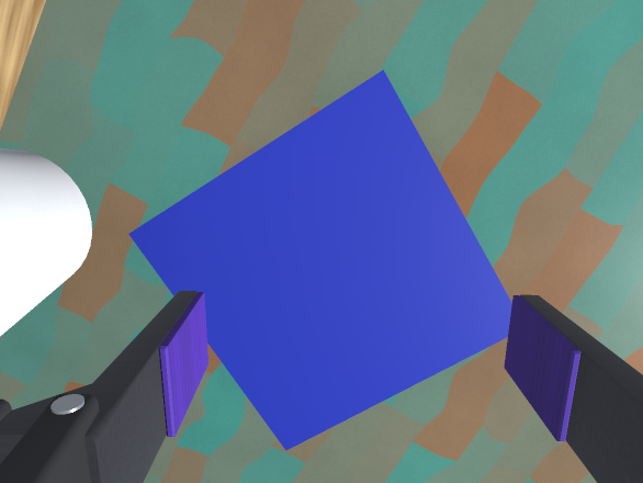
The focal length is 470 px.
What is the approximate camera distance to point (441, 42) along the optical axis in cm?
14.9

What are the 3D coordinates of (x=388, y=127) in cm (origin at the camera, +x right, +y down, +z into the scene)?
(2.2, -3.6, 15.2)

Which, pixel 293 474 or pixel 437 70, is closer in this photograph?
pixel 437 70

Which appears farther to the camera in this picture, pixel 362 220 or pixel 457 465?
pixel 457 465

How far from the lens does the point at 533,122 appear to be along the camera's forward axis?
154 mm

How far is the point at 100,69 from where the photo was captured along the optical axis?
154 mm

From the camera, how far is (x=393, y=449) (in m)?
0.186

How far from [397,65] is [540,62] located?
45mm

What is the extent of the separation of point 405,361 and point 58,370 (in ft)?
0.438

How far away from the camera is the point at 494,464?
18.6cm

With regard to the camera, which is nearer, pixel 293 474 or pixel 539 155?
pixel 539 155

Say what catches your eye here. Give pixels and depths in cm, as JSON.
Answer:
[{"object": "tile", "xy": [331, 266], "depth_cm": 16.3}]

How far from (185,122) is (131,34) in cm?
3.1

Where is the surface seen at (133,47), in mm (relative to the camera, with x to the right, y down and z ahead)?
(-61, -62, 152)

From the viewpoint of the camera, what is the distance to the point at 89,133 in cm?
16.0

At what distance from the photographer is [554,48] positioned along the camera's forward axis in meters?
0.148

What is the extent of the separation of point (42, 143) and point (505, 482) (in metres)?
0.215

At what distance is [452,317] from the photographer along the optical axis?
16.7 cm
